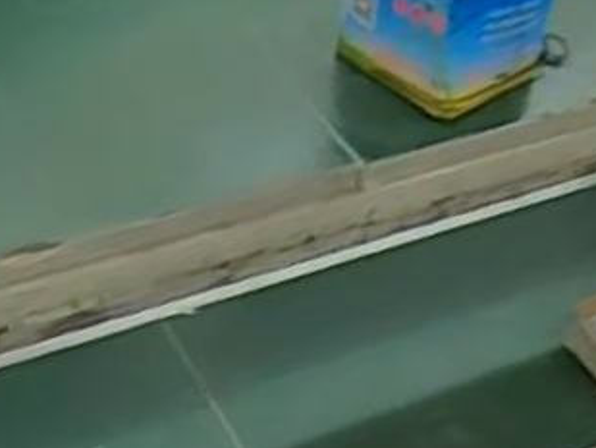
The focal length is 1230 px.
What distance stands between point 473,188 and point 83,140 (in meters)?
0.247

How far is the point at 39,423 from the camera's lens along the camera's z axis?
1029mm

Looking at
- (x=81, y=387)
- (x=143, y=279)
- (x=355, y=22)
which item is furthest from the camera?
(x=81, y=387)

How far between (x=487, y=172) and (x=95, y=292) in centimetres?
25.2

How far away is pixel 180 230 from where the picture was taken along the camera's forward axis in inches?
25.82

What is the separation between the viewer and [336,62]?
2.522 feet

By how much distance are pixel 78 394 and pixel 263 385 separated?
6.62 inches

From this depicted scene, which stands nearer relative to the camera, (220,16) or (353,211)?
(353,211)

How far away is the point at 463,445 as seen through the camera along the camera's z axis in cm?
101.1

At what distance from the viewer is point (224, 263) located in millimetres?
681

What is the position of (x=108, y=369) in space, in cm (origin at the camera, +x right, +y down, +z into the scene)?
(-16.5, 12.7, 107.6)

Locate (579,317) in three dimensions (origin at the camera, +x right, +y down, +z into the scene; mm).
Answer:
(268, 89, 1157)

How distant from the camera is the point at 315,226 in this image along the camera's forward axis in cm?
69.8

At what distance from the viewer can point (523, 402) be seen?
1.045m

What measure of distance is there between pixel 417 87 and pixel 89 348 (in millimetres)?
489

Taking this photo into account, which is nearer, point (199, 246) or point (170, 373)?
point (199, 246)

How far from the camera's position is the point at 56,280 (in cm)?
63.0

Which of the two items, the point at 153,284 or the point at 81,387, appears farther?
the point at 81,387

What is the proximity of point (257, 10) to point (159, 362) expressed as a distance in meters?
0.408

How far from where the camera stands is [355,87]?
2.515 ft

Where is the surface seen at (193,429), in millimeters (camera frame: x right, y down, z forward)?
(-88, 175, 1041)

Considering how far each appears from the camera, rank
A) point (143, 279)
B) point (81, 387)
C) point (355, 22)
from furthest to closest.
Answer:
point (81, 387) > point (355, 22) > point (143, 279)

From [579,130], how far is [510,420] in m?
0.355
